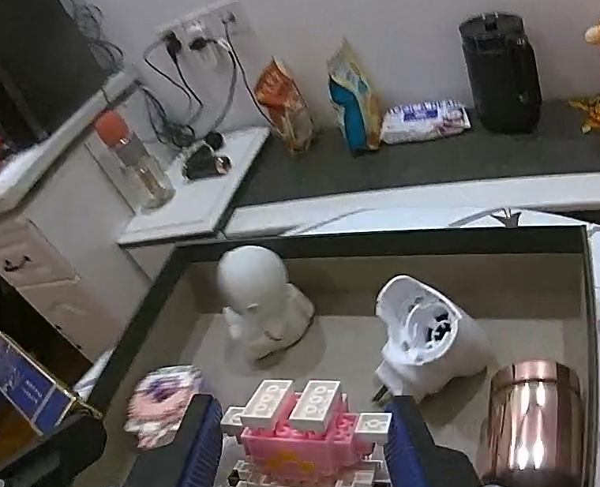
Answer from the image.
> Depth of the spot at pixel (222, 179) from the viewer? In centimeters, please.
About 113 centimeters.
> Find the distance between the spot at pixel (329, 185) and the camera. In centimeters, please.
About 102 centimeters.
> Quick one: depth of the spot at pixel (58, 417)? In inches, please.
About 6 inches.
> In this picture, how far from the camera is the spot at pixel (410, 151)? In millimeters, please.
About 999 millimeters.
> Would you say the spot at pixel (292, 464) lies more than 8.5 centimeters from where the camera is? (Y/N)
Y.
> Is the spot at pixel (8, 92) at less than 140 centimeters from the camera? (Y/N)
Y.
